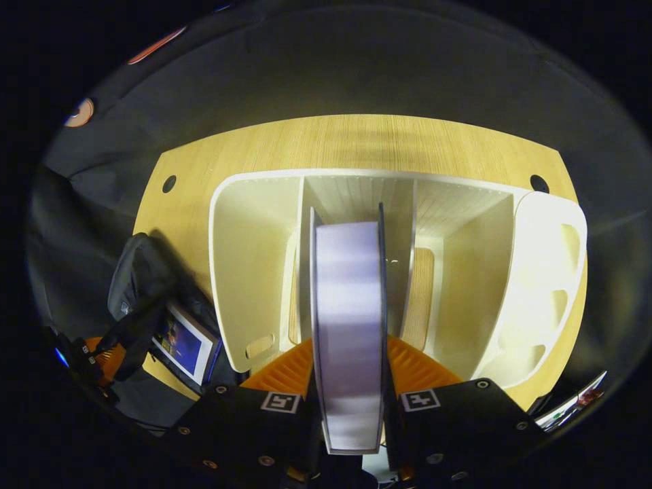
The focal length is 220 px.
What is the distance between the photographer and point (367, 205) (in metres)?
0.193

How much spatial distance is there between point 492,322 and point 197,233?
495mm

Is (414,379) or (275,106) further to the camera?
(275,106)

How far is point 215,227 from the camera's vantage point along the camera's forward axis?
17.5 centimetres

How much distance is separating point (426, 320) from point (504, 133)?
1.416ft

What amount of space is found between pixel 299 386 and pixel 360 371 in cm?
3.7

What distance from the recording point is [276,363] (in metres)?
0.105

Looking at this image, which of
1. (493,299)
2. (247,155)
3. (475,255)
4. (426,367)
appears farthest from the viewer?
(247,155)

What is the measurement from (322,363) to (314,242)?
8.0cm

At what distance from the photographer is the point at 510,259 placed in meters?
0.124

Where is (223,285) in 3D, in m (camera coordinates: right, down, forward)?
(-0.100, 0.044, 0.191)

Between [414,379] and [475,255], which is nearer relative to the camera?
[414,379]

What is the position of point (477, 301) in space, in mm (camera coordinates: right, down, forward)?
(149, 64, 171)

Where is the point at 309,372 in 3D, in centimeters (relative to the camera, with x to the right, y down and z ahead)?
(-1.1, 7.7, 9.7)

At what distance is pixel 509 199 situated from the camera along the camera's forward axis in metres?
0.124

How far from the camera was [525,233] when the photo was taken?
118mm

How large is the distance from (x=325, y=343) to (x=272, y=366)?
0.034m

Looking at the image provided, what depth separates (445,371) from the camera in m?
0.081

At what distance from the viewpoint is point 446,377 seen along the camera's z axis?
0.246 feet

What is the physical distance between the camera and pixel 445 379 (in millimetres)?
74

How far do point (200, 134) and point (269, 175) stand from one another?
0.466 meters

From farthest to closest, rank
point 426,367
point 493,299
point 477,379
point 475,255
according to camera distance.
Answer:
point 475,255, point 493,299, point 426,367, point 477,379
